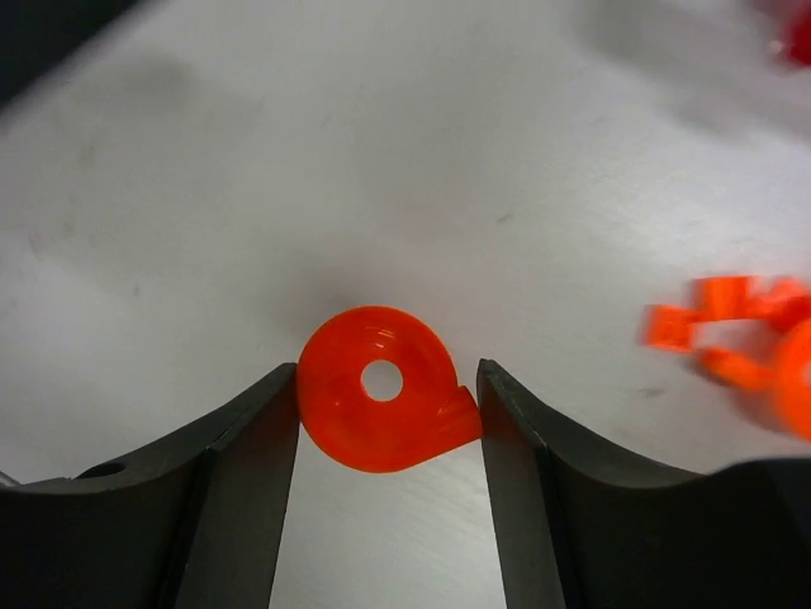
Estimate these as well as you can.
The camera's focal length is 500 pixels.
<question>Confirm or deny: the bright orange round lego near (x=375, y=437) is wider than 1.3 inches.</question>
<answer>Yes.</answer>
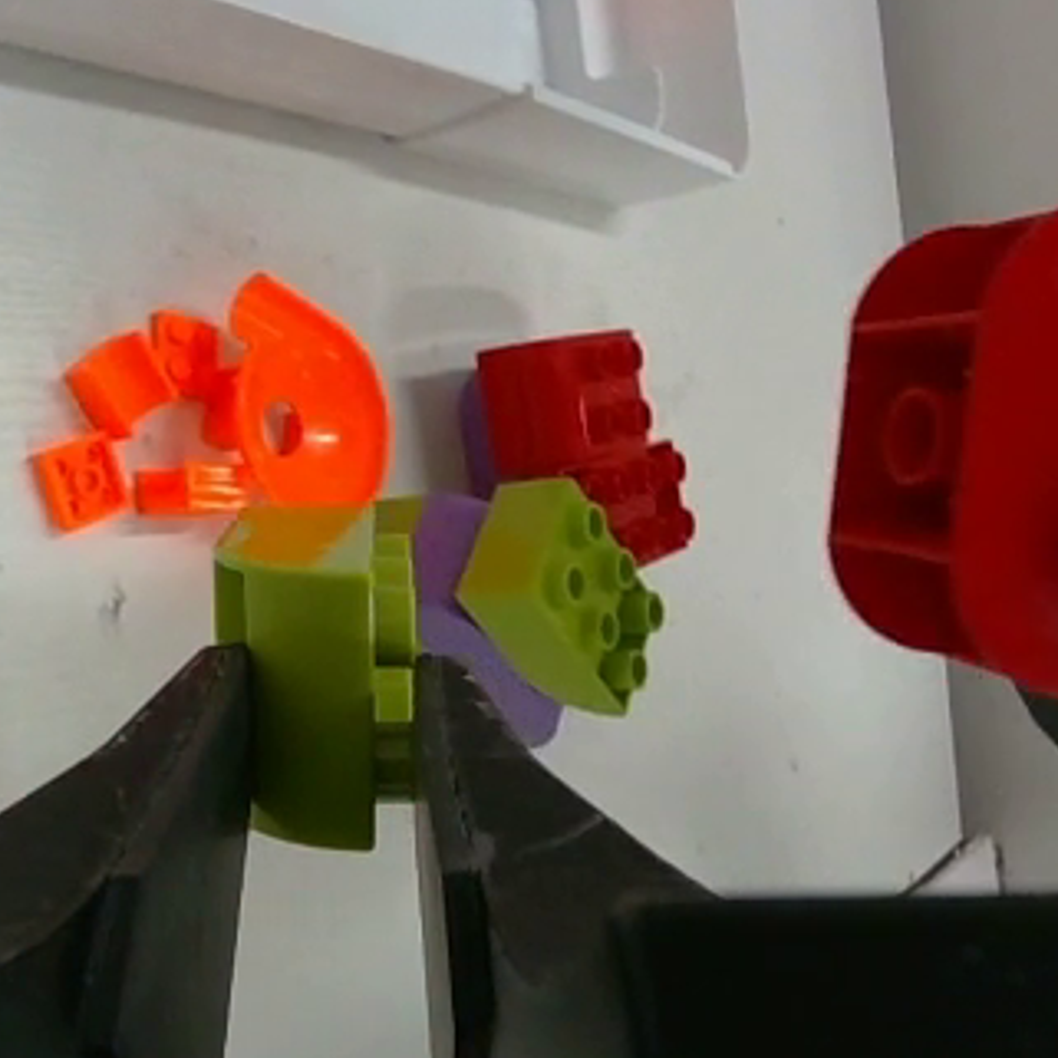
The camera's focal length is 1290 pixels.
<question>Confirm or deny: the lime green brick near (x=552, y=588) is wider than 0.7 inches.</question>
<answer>Yes.</answer>
